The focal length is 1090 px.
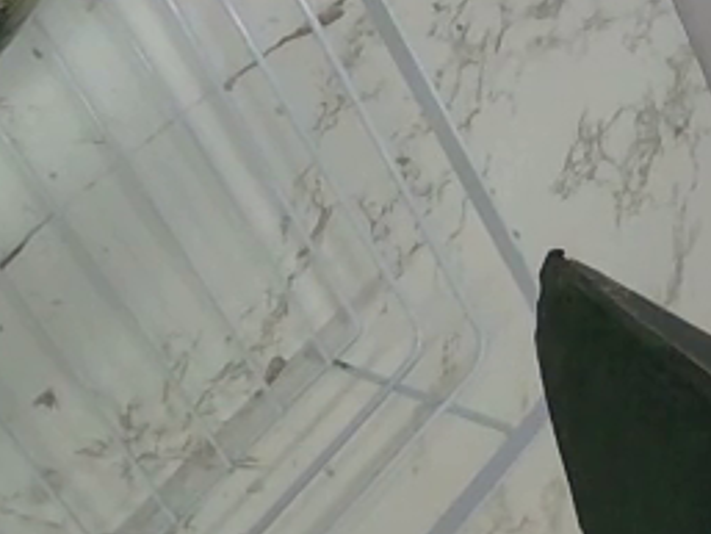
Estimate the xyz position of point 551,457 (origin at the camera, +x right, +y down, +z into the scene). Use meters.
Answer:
(0.096, 0.094, 0.568)

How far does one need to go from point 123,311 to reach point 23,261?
0.149 ft

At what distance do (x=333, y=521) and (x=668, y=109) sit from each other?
295mm

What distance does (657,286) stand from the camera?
2.003 feet

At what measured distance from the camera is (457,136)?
0.516m

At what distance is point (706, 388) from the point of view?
0.103 metres

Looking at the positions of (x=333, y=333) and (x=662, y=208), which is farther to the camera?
(x=662, y=208)

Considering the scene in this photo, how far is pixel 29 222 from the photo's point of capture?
39.0 centimetres

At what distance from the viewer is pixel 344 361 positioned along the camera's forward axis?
0.484 metres

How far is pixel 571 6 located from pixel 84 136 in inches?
10.92

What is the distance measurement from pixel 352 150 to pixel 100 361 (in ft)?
0.478

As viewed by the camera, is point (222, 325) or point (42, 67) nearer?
point (42, 67)

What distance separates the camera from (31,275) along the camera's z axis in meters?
0.392

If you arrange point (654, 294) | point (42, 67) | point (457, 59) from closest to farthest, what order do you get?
point (42, 67) → point (457, 59) → point (654, 294)

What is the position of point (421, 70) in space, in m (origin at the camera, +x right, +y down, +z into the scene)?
(0.030, -0.091, 0.498)

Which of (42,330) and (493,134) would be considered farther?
(493,134)

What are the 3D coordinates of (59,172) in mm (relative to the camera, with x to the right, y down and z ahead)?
(-111, -35, 396)

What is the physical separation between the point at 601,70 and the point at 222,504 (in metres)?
0.297

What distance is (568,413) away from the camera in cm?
14.2

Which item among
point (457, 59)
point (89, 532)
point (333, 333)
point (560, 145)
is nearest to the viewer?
point (89, 532)

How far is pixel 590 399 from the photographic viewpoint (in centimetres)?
13.4

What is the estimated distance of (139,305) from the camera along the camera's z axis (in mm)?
421
